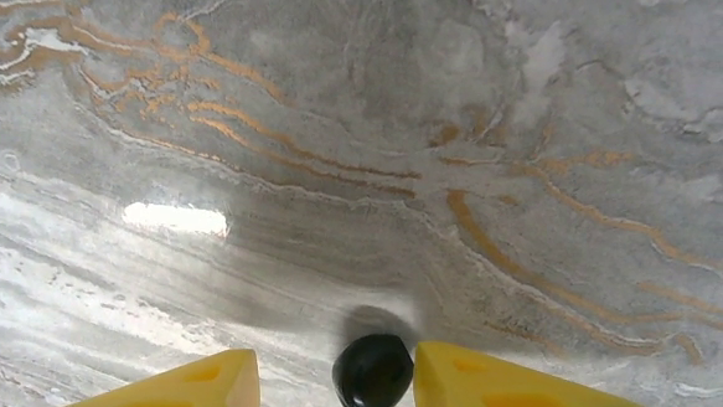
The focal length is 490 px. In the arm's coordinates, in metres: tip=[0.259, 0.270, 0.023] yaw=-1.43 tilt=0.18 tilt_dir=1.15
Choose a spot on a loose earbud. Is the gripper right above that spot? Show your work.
Loose earbud: pixel (372, 376)
Spot straight below the gripper: (340, 344)
Gap right in the image ≈ 0.007 m
Gap up in the image ≈ -0.004 m
Image right, in the arm's axes = (cos(yaw), sin(yaw)) = (cos(-1.43), sin(-1.43)) = (0.140, -0.990)
Image up, in the arm's axes = (-sin(yaw), cos(yaw)) = (0.990, 0.140)
Move = gap right × image right + gap up × image up = 0.007 × (0.140, -0.990) + (-0.004) × (0.990, 0.140) = (-0.003, -0.007) m
Target = tip + move = (0.259, 0.270) + (-0.003, -0.007) = (0.256, 0.263) m
Distance to move = √((-0.003)² + (-0.007)²) = 0.008 m
Lined up (within 0.02 m)? 0.008 < 0.02, so yes
